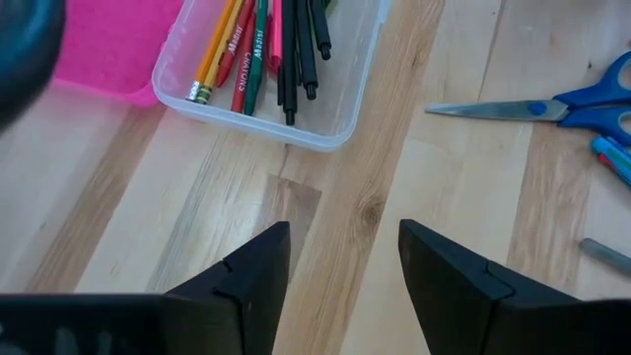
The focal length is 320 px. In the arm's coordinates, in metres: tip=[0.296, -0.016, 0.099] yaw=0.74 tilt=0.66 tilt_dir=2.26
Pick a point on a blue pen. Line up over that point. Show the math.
Blue pen: pixel (614, 157)
Going straight down, the gripper lands at: (328, 259)
Offset right in the image ≈ 0.198 m
Offset up in the image ≈ 0.066 m
Image right, in the arm's axes = (cos(yaw), sin(yaw)) = (cos(0.74), sin(0.74)) = (0.738, 0.674)
Image up, in the arm's axes = (-sin(yaw), cos(yaw)) = (-0.674, 0.738)
Move = offset right * image right + offset up * image up = 0.198 * (0.738, 0.674) + 0.066 * (-0.674, 0.738) = (0.102, 0.182) m
Target = tip + move = (0.296, -0.016) + (0.102, 0.182) = (0.398, 0.166) m
Distance to move = sqrt(0.102^2 + 0.182^2) = 0.209 m
Lined up before the move (within 0.02 m)? 0.209 >= 0.02, so no
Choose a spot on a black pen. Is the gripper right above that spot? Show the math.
Black pen: pixel (303, 21)
Going straight down, the gripper lands at: (328, 259)
Offset right in the image ≈ -0.018 m
Offset up in the image ≈ 0.168 m
Image right, in the arm's axes = (cos(yaw), sin(yaw)) = (cos(0.74), sin(0.74)) = (0.738, 0.674)
Image up, in the arm's axes = (-sin(yaw), cos(yaw)) = (-0.674, 0.738)
Move = offset right * image right + offset up * image up = -0.018 * (0.738, 0.674) + 0.168 * (-0.674, 0.738) = (-0.127, 0.112) m
Target = tip + move = (0.296, -0.016) + (-0.127, 0.112) = (0.169, 0.096) m
Distance to move = sqrt((-0.127)^2 + 0.112^2) = 0.169 m
Lined up (within 0.02 m)? 0.169 >= 0.02, so no
